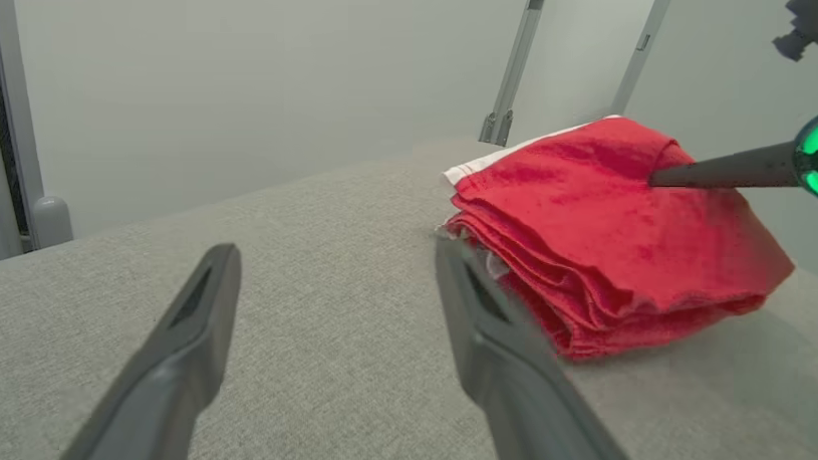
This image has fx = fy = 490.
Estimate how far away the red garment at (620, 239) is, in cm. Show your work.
True span ≈ 14.7 cm
Opposite edges: (533, 143), (700, 328)
Span in the image = √((700 − 533)² + (328 − 143)²) = 249 px
Distance from the camera = focal length × true span ÷ span in the image = 490 × 14.7 ÷ 249 = 28.9 cm
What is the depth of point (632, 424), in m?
0.242
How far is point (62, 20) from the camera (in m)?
0.502
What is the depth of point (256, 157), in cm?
76.4
